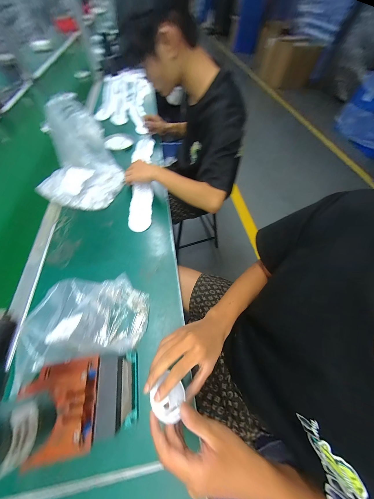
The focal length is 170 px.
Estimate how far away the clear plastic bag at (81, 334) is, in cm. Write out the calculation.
Endpoints: (17, 343), (149, 304)
Actual size: about 28.7 cm
Size in the image = sqrt((149 - 17)^2 + (343 - 304)^2) = 138 px
Depth = focal length * actual size / size in the image = 170 * 28.7 / 138 = 35.4 cm
